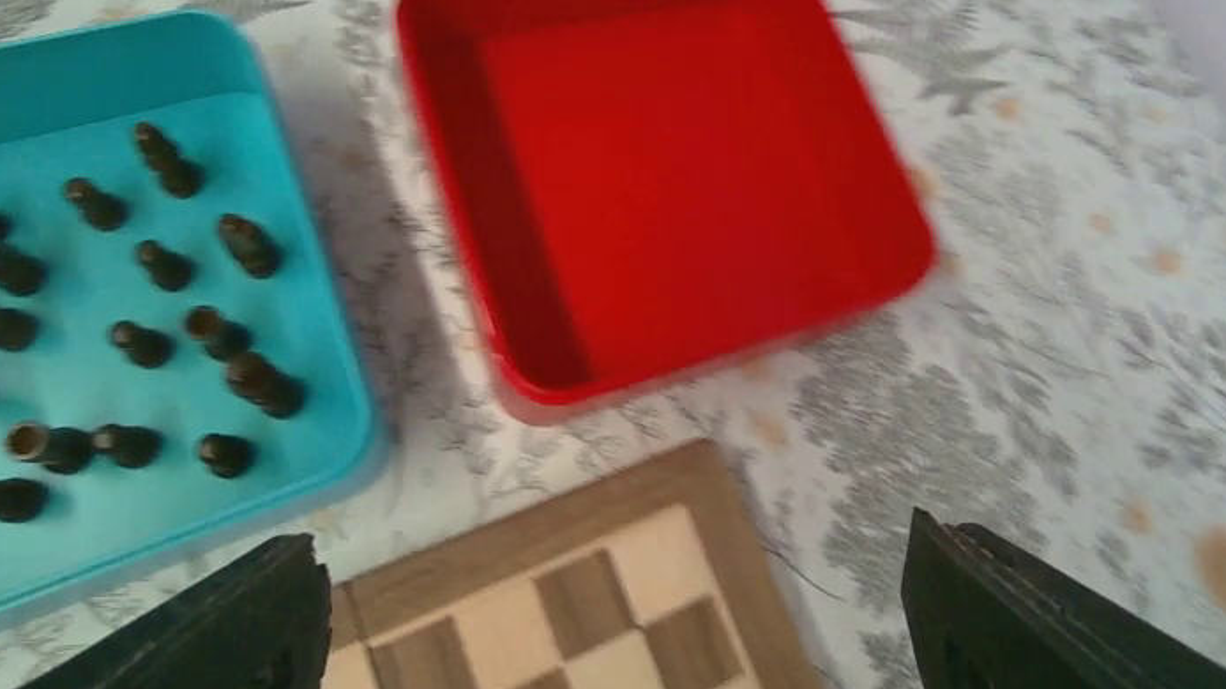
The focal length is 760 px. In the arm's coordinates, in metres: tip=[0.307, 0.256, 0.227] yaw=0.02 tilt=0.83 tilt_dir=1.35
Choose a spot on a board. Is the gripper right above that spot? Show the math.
Board: at (596, 613)
Going straight down, the gripper lands at: (511, 579)
Offset right in the picture ≈ 0.031 m
Offset up in the picture ≈ -0.012 m
Picture right, in the arm's axes = (cos(yaw), sin(yaw)) = (cos(0.02), sin(0.02)) = (1.000, 0.020)
Picture up, in the arm's axes = (-sin(yaw), cos(yaw)) = (-0.020, 1.000)
Move = offset right × picture right + offset up × picture up = 0.031 × (1.000, 0.020) + (-0.012) × (-0.020, 1.000) = (0.031, -0.011) m
New position = tip + move = (0.307, 0.256) + (0.031, -0.011) = (0.338, 0.245) m
Distance to move = √(0.031² + (-0.011)²) = 0.033 m
Lined up (within 0.02 m)? 0.033 ≥ 0.02, so no
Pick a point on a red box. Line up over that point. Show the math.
Red box: at (684, 212)
Going straight down, the gripper lands at: (511, 579)
Offset right in the picture ≈ 0.073 m
Offset up in the picture ≈ 0.160 m
Picture right, in the arm's axes = (cos(yaw), sin(yaw)) = (cos(0.02), sin(0.02)) = (1.000, 0.020)
Picture up, in the arm's axes = (-sin(yaw), cos(yaw)) = (-0.020, 1.000)
Move = offset right × picture right + offset up × picture up = 0.073 × (1.000, 0.020) + 0.160 × (-0.020, 1.000) = (0.070, 0.161) m
New position = tip + move = (0.307, 0.256) + (0.070, 0.161) = (0.377, 0.417) m
Distance to move = √(0.070² + 0.161²) = 0.176 m
Already lined up (within 0.02 m)? 0.176 ≥ 0.02, so no
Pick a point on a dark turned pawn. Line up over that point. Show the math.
Dark turned pawn: at (4, 499)
Going straight down, the gripper lands at: (511, 579)
Offset right in the picture ≈ -0.169 m
Offset up in the picture ≈ 0.024 m
Picture right, in the arm's axes = (cos(yaw), sin(yaw)) = (cos(0.02), sin(0.02)) = (1.000, 0.020)
Picture up, in the arm's axes = (-sin(yaw), cos(yaw)) = (-0.020, 1.000)
Move = offset right × picture right + offset up × picture up = -0.169 × (1.000, 0.020) + 0.024 × (-0.020, 1.000) = (-0.169, 0.021) m
New position = tip + move = (0.307, 0.256) + (-0.169, 0.021) = (0.138, 0.277) m
Distance to move = √((-0.169)² + 0.021²) = 0.170 m
Already lined up (within 0.02 m)? 0.170 ≥ 0.02, so no
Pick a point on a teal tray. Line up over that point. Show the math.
Teal tray: at (4, 119)
Going straight down, the gripper lands at: (511, 579)
Offset right in the picture ≈ -0.204 m
Offset up in the picture ≈ 0.166 m
Picture right, in the arm's axes = (cos(yaw), sin(yaw)) = (cos(0.02), sin(0.02)) = (1.000, 0.020)
Picture up, in the arm's axes = (-sin(yaw), cos(yaw)) = (-0.020, 1.000)
Move = offset right × picture right + offset up × picture up = -0.204 × (1.000, 0.020) + 0.166 × (-0.020, 1.000) = (-0.207, 0.162) m
New position = tip + move = (0.307, 0.256) + (-0.207, 0.162) = (0.100, 0.418) m
Distance to move = √((-0.207)² + 0.162²) = 0.263 m
Already lined up (within 0.02 m)? 0.263 ≥ 0.02, so no
